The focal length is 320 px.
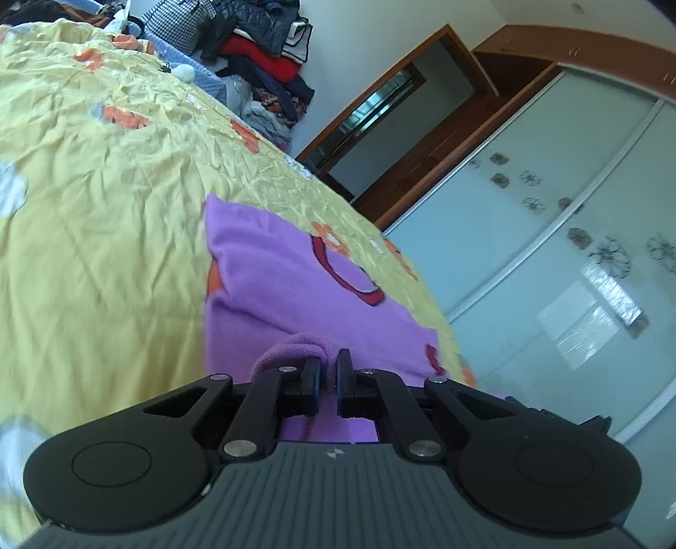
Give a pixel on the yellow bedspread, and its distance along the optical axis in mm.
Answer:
(106, 190), 220 mm

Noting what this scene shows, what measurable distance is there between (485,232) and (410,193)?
596 mm

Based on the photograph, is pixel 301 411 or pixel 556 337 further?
pixel 556 337

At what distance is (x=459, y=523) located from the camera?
38mm

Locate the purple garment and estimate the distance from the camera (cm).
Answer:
(287, 279), 35.7 cm

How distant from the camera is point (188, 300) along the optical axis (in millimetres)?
235

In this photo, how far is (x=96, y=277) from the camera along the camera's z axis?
0.172 metres

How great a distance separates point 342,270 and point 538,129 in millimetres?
1522

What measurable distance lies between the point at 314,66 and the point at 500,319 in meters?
2.238

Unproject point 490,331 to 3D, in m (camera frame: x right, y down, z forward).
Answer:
(0.561, 0.172, 1.035)

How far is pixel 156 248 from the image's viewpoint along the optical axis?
0.239 meters

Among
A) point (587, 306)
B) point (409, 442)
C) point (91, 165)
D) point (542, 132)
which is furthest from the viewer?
point (542, 132)

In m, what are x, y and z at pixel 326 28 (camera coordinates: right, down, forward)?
(-0.066, -1.974, 1.850)

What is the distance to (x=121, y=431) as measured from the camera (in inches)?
2.19

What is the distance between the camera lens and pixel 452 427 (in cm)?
7.2

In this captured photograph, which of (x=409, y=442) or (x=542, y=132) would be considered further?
(x=542, y=132)

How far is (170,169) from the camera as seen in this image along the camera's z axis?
321 mm

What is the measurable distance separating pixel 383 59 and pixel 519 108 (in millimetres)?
1269

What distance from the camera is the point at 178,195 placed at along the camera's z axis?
309 mm
